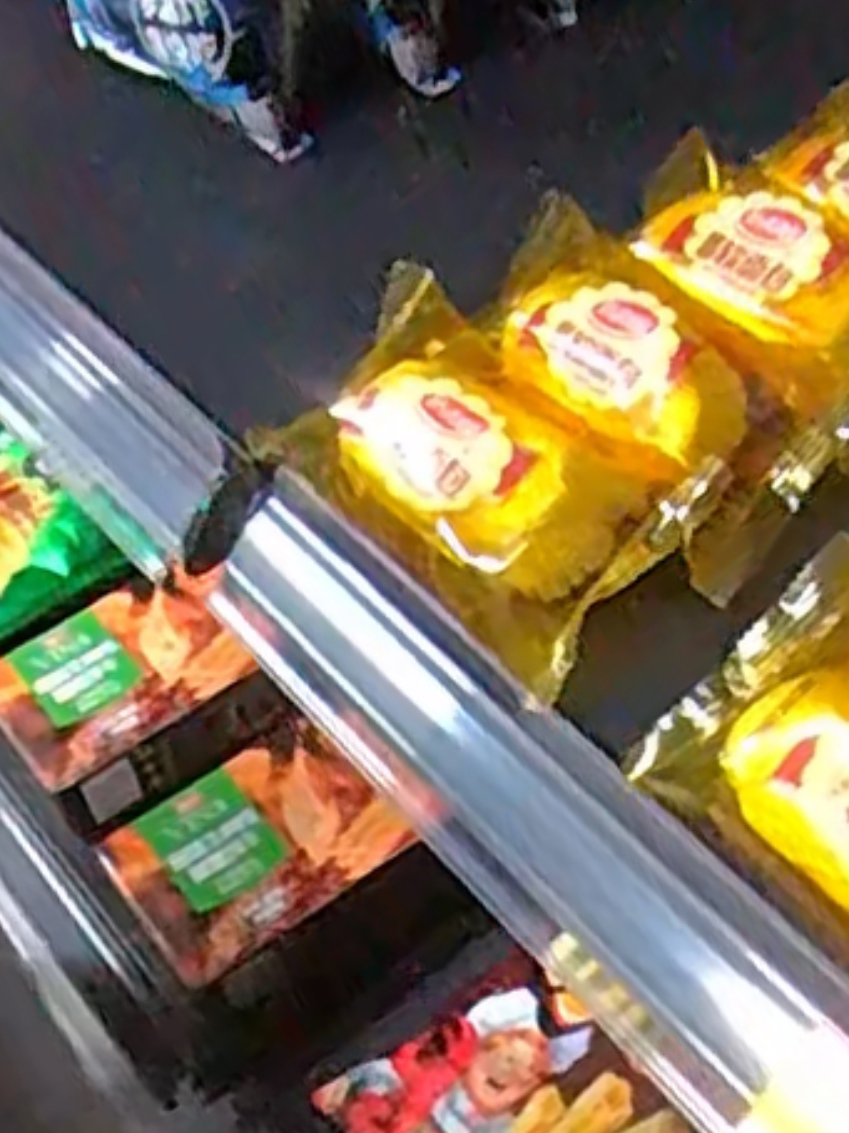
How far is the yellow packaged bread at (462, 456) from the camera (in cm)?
38.5
